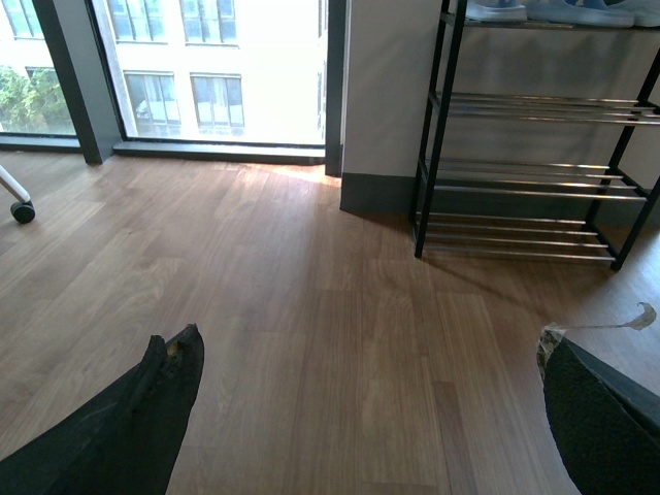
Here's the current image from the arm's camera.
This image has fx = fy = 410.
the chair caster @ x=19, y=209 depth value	115.1 centimetres
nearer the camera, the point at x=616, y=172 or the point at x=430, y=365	The point at x=430, y=365
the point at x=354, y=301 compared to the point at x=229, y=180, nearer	The point at x=354, y=301
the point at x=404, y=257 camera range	103.4 centimetres
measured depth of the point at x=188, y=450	62.4 centimetres
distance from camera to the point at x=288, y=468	60.4 centimetres
